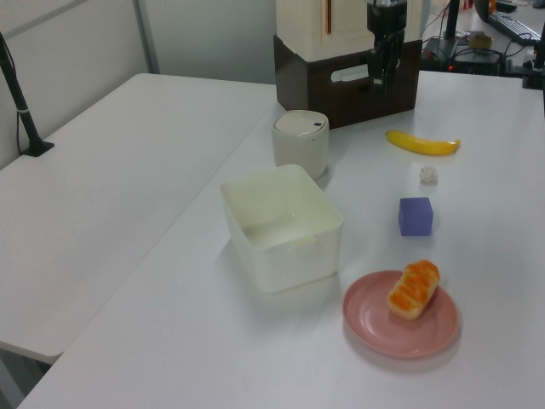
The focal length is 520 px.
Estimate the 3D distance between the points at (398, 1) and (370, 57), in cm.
11.0
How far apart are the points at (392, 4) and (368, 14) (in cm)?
5.0
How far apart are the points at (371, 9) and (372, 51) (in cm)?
7.6
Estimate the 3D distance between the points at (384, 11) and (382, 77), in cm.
12.8
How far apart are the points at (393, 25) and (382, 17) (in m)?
0.027
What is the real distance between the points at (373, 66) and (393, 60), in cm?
9.1
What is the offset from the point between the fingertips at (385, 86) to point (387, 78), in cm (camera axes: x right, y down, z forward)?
0.9, -2.0, 1.7
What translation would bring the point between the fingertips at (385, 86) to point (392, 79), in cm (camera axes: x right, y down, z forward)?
1.9, -1.7, 1.1
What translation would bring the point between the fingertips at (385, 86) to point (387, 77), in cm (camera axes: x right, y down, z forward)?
0.9, -2.2, 1.5
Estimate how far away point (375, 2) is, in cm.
95.4
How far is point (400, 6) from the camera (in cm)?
97.2
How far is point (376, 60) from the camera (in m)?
0.994
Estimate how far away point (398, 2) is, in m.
0.962
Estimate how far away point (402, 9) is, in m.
0.967
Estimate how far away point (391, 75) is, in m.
1.097
